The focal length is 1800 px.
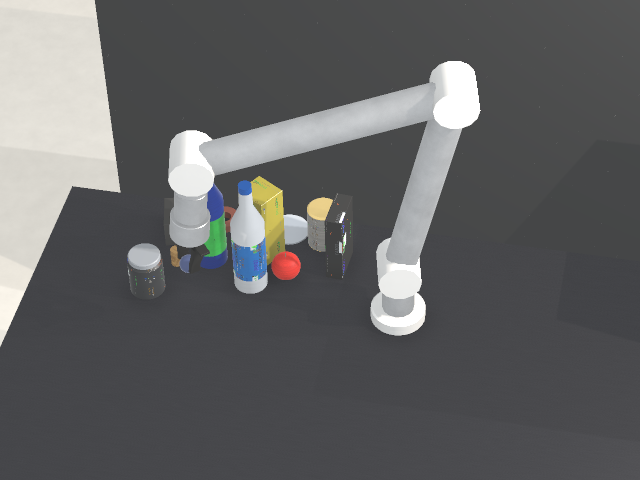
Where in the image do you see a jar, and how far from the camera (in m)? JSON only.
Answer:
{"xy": [146, 271], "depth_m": 4.009}

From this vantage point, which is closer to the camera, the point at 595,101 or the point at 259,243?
the point at 259,243

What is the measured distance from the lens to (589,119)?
430.6 cm

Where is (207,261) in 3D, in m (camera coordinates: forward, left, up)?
(4.125, 0.258, -0.049)

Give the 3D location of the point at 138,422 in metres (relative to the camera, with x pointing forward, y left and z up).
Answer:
(3.823, 0.385, -0.387)

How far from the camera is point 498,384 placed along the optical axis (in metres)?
3.878

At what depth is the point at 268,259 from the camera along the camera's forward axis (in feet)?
13.571

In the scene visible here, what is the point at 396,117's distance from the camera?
3.567 metres

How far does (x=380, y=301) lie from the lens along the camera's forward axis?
13.158 ft

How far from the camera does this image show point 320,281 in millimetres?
4107

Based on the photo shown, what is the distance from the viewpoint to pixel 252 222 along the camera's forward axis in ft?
12.943

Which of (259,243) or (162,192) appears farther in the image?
(162,192)

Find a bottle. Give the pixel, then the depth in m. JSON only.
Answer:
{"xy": [248, 244], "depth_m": 3.973}

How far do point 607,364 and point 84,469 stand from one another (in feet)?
3.757

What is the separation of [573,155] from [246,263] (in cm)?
90.7

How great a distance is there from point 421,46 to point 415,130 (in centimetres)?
26.5

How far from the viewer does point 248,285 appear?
4.065 metres

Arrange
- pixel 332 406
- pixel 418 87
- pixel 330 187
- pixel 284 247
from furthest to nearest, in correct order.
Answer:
1. pixel 330 187
2. pixel 284 247
3. pixel 332 406
4. pixel 418 87

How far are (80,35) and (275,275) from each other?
2260 millimetres
